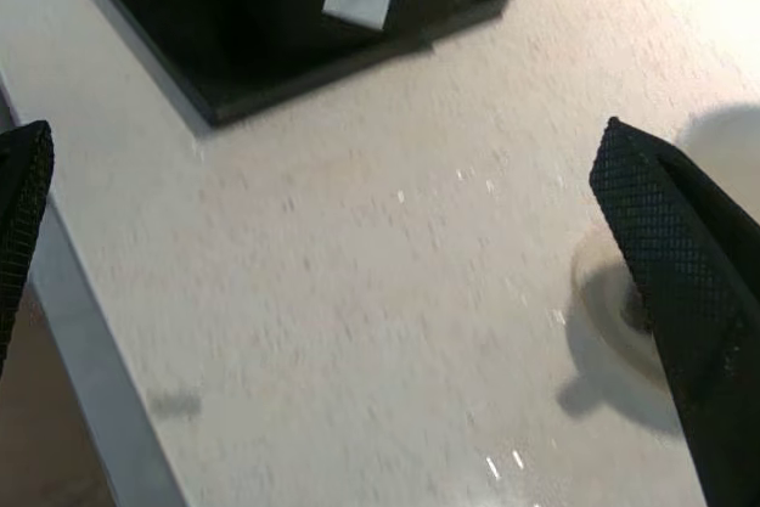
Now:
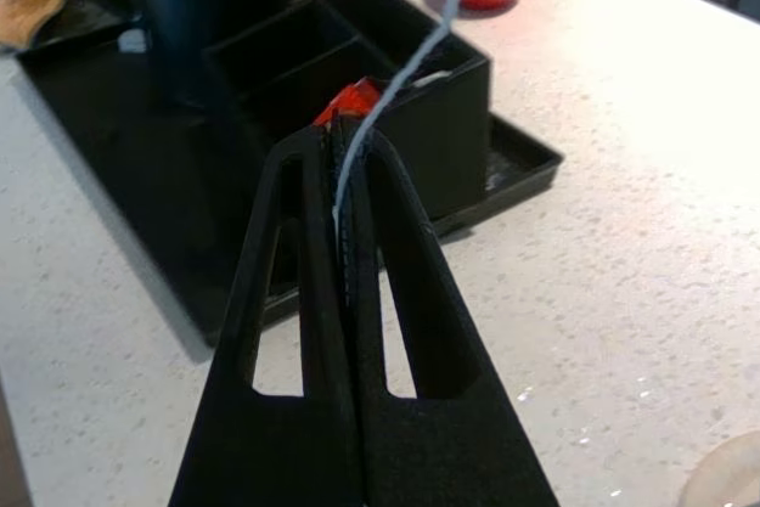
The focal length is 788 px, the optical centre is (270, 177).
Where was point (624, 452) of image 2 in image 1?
[540, 217]
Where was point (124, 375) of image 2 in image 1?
[138, 147]
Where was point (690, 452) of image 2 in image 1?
[588, 219]
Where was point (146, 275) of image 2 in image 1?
[151, 69]
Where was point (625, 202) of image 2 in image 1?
[562, 34]
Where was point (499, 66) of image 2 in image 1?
out of view
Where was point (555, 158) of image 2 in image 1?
out of view
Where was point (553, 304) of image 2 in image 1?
[496, 110]
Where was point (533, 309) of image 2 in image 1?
[479, 112]
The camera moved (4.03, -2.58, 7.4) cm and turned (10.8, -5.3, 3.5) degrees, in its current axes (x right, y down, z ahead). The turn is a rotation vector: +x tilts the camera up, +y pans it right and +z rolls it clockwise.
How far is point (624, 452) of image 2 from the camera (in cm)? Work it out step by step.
In image 1: (540, 217)
Lens distortion: small
Corrected for the turn = (540, 217) rotated by (-10.8, 5.3, -3.5) degrees = (640, 353)
Shift in y = 353 - 452 = -99 px
Pixels from centre = 353 - 177 = 176 px
Depth = (focal length · move down - pixels from centre · move ahead) / shift = (788 · (-2.58) - 176 · 7.4) / (-99) = (-2033.04 - 1302.4) / (-99) = -3335.44 / (-99) = 33.7 cm
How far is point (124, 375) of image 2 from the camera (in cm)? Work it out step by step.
In image 1: (138, 147)
Lens distortion: small
Corrected for the turn = (138, 147) rotated by (-10.8, 5.3, -3.5) degrees = (214, 302)
Shift in x = 214 - 124 = 90 px
Pixels from centre = 214 - 270 = -56 px
Depth = (focal length · move right - pixels from centre · move ahead) / shift = (788 · 4.03 - (-56) · 7.4) / 90 = (3175.64 - (-414.4)) / 90 = 3590.04 / 90 = 39.9 cm
